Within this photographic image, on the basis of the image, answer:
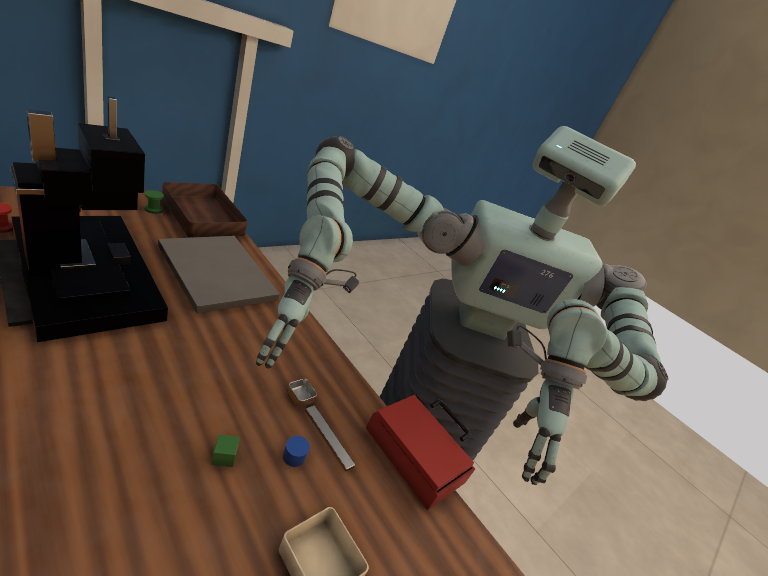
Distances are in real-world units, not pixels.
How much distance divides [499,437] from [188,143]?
229.7cm

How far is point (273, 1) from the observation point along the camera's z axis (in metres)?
2.09

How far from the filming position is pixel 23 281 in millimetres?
977

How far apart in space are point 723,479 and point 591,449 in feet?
3.08

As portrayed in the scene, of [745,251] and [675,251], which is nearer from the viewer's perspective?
[745,251]

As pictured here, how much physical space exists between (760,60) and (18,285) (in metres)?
5.74

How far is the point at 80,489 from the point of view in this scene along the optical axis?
0.68m

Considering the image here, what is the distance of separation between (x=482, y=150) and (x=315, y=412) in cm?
349.6

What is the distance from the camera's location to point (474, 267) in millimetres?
1022

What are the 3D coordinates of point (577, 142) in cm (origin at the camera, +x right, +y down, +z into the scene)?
(40.6, -30.5, 87.1)

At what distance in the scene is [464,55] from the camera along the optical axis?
3.06 m

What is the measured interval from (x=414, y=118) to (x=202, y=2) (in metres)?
1.65

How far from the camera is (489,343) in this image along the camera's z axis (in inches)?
45.44

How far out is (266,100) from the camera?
237.0 centimetres

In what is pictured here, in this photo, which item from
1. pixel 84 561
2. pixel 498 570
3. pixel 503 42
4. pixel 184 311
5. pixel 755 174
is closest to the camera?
pixel 84 561

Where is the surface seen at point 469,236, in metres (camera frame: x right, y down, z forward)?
(0.203, -0.122, 0.987)

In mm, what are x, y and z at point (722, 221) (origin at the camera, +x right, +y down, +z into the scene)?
(3493, -686, 4283)

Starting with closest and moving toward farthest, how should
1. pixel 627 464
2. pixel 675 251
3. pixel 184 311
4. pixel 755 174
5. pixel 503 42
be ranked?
pixel 184 311, pixel 627 464, pixel 503 42, pixel 755 174, pixel 675 251

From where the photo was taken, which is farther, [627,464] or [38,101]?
[627,464]

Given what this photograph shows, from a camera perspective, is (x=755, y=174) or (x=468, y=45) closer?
(x=468, y=45)

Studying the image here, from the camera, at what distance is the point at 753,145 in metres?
4.04

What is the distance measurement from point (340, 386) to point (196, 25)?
190.7cm

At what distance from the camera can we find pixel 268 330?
113.3 cm
